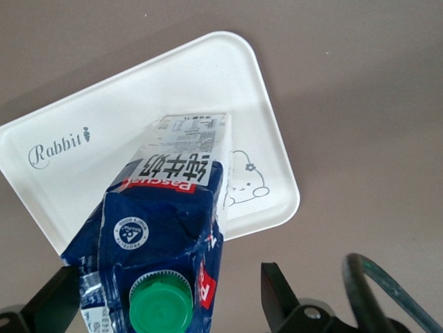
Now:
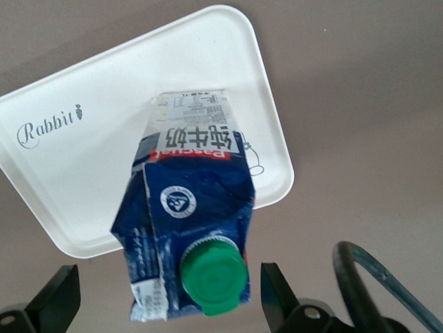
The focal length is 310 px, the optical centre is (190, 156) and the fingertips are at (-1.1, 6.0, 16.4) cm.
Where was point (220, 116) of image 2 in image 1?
[209, 144]
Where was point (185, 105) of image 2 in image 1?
[182, 129]
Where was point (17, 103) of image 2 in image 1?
[29, 126]
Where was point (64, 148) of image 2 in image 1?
[72, 168]
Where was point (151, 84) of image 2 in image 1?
[156, 107]
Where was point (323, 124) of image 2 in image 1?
[329, 145]
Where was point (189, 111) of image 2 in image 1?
[183, 136]
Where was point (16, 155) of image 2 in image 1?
[27, 175]
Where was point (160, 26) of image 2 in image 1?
[163, 53]
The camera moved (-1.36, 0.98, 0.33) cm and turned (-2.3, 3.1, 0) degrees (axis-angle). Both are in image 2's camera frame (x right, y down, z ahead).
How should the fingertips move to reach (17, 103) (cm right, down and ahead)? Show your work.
Same point in image 1: (29, 126)
Lens distortion: small
With the camera's turn undone = (29, 126) rotated by (2.3, -3.1, 0) degrees = (6, 112)
Shift in x = 6 - 17 = -11 px
Pixels from centre = 6 - 190 = -184 px
Depth = (focal length * move right - pixels from centre * move ahead) / shift = (310 * (-1.36) - (-184) * 0.33) / (-11) = (-421.6 - (-60.72)) / (-11) = -360.88 / (-11) = 32.8 cm
Right of the camera ~ -18.5 cm
Down from the camera ~ -5.6 cm
From the fingertips = (right, down, depth) - fingertips = (-18.5, -5.6, 32.8) - (-1.1, 6.0, 16.4) = (-17.4, -11.6, 16.4) cm
Would the fingertips close on that exact spot? no
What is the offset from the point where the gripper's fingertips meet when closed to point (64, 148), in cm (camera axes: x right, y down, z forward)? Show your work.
Same point in image 1: (72, 168)
Lens distortion: small, but the shift is too small to rely on once the turn is undone
Depth ~ 34.3 cm
Right of the camera ~ -14.1 cm
Down from the camera ~ -0.9 cm
From the fingertips = (right, down, depth) - fingertips = (-14.1, -0.9, 34.3) - (-1.1, 6.0, 16.4) = (-13.0, -6.9, 17.9) cm
Would the fingertips close on that exact spot? no
